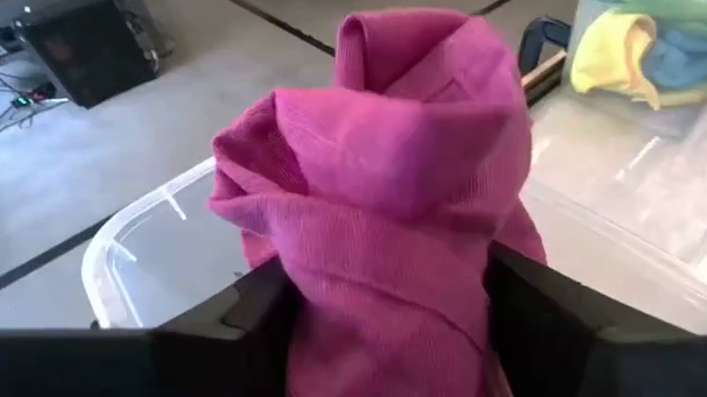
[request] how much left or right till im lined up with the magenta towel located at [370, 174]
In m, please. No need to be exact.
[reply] 0.01 to the left
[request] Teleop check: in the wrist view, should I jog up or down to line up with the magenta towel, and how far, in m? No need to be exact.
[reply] 0.03 up
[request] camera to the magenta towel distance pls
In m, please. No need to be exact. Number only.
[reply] 0.07
